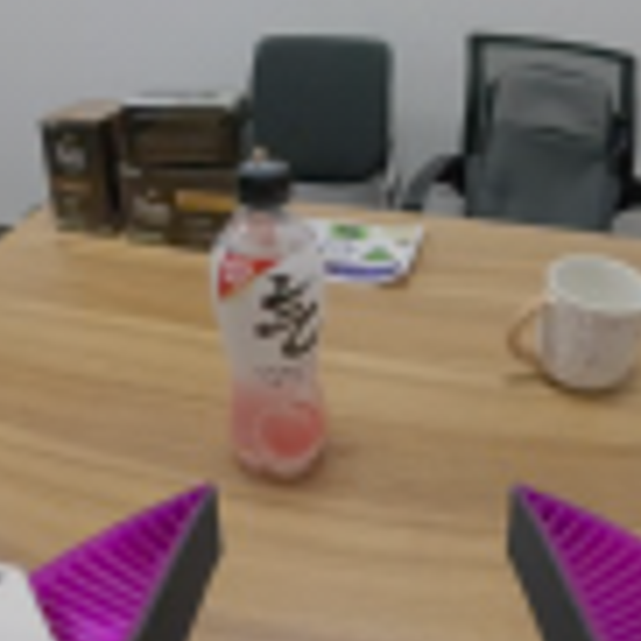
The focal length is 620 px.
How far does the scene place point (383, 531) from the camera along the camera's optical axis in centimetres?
37.2

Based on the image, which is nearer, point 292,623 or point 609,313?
point 292,623

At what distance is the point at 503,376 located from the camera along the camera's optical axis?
0.50m

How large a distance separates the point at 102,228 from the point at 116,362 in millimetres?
258

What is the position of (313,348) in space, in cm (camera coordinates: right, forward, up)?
(-0.4, 36.4, -1.7)

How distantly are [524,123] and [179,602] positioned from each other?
1.28 m

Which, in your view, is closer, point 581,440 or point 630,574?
point 630,574

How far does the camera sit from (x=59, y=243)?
27.94 inches

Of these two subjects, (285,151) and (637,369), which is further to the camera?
(285,151)

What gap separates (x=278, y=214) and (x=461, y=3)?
5.109 feet

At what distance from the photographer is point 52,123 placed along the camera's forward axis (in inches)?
25.67

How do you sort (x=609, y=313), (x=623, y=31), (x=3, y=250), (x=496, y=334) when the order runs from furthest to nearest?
(x=623, y=31)
(x=3, y=250)
(x=496, y=334)
(x=609, y=313)

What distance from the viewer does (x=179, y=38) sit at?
1771 mm

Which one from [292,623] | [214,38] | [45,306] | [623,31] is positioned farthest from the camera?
[214,38]

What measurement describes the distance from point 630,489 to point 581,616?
0.34 metres

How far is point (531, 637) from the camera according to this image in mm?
300

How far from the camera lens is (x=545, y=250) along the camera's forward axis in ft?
2.28

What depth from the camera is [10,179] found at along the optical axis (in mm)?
2177

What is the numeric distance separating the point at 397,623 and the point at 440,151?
168.5 cm

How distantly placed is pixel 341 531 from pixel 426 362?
0.19 metres

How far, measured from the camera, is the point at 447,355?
0.53 meters

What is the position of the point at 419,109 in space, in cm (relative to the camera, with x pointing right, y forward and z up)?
(29.3, 176.3, 63.4)

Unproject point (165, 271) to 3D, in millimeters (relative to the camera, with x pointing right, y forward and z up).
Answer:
(-168, 650, 51)
